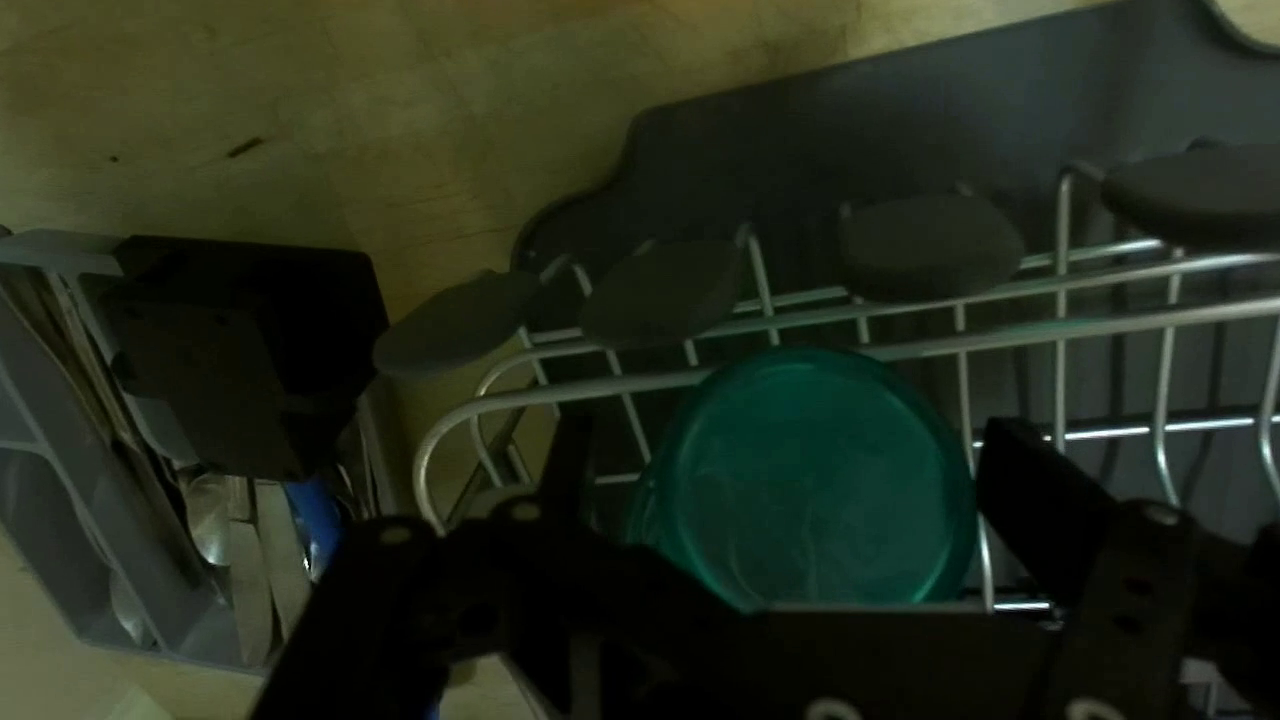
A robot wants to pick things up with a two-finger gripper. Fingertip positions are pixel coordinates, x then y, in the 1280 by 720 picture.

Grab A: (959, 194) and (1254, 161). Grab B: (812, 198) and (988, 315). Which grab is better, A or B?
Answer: B

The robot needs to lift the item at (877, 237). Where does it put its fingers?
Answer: [[916, 185], [925, 315]]

